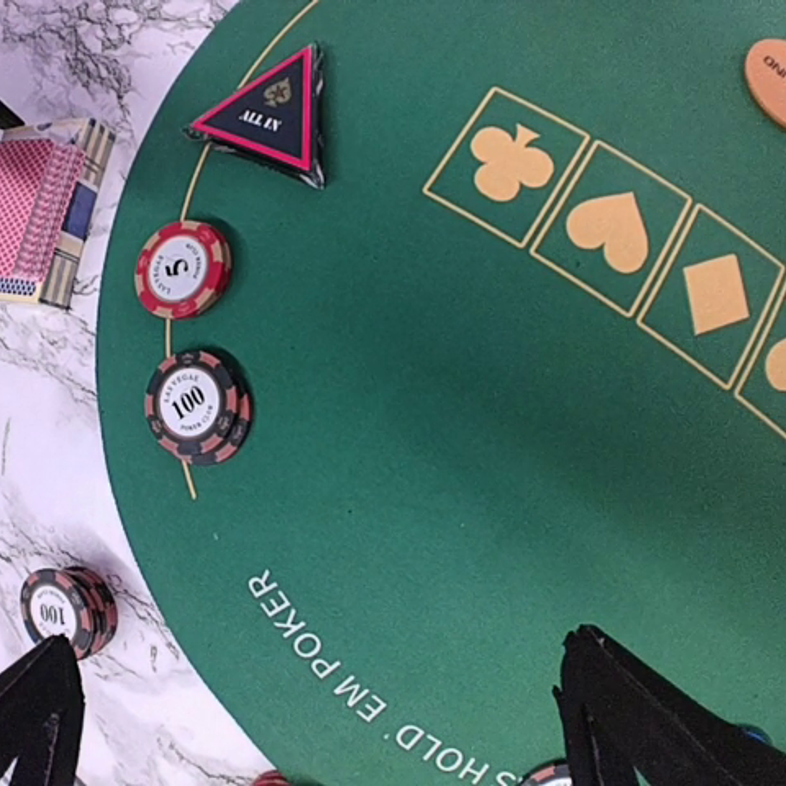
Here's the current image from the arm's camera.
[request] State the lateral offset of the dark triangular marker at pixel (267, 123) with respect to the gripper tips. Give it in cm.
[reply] 2.0 left
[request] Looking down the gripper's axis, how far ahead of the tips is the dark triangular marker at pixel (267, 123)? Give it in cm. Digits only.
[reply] 17.1
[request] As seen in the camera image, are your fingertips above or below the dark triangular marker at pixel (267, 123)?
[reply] below
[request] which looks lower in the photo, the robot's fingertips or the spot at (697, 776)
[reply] the spot at (697, 776)
